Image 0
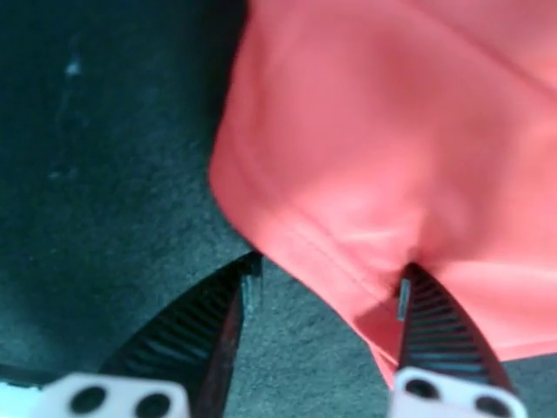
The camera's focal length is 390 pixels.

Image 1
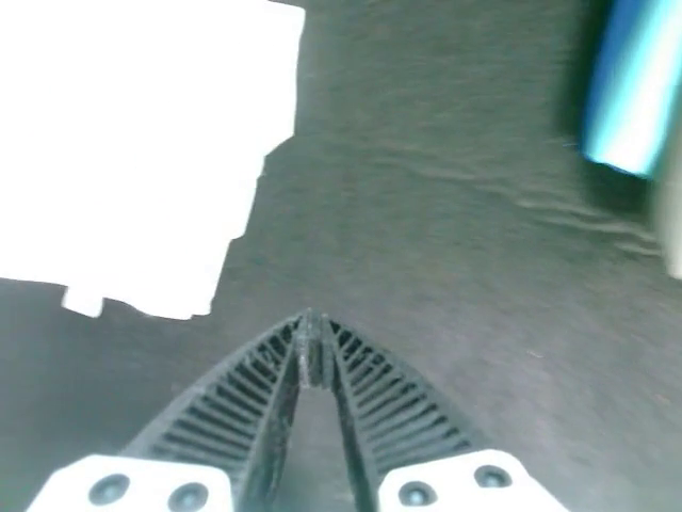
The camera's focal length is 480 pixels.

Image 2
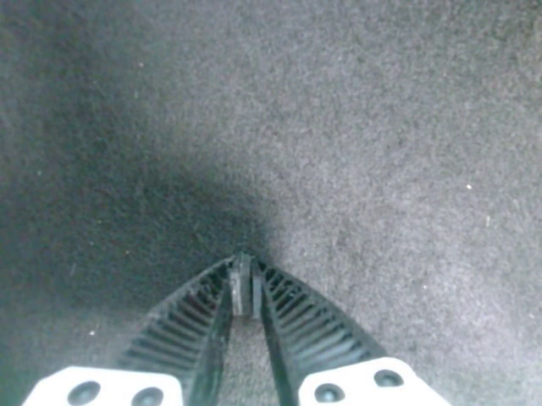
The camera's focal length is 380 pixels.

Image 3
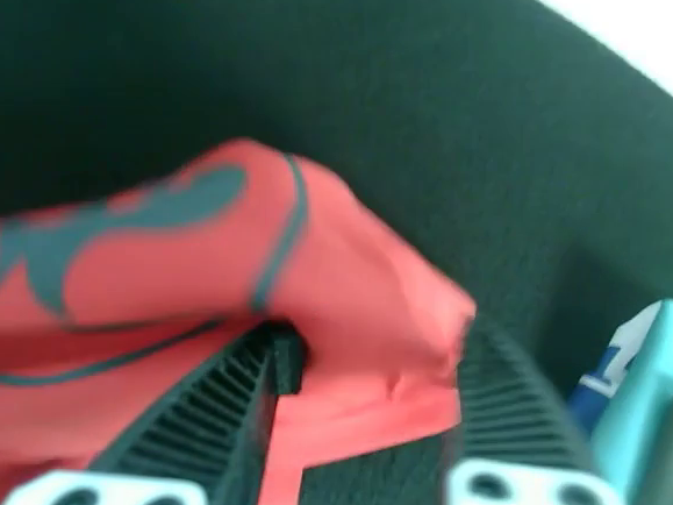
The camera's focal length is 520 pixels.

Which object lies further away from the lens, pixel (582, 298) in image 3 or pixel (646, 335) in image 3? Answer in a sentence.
Of pixel (582, 298) in image 3 and pixel (646, 335) in image 3, the more distant from the viewpoint is pixel (582, 298) in image 3.

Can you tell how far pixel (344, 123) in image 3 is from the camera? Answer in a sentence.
The camera is separated from pixel (344, 123) in image 3 by 24.8cm.

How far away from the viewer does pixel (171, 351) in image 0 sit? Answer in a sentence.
In camera coordinates, pixel (171, 351) in image 0 has a depth of 8.8cm.

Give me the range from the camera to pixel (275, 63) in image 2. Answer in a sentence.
Pixel (275, 63) in image 2 has a depth from the camera of 13.6cm.

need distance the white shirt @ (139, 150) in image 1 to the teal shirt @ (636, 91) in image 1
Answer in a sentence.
The distance separating the white shirt @ (139, 150) in image 1 and the teal shirt @ (636, 91) in image 1 is roughly 21.7cm.

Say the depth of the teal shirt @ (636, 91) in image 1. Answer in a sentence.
The teal shirt @ (636, 91) in image 1 sits 19.5cm from the camera.

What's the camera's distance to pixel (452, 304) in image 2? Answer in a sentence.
Relative to the camera, pixel (452, 304) in image 2 sits at a depth of 14.9cm.

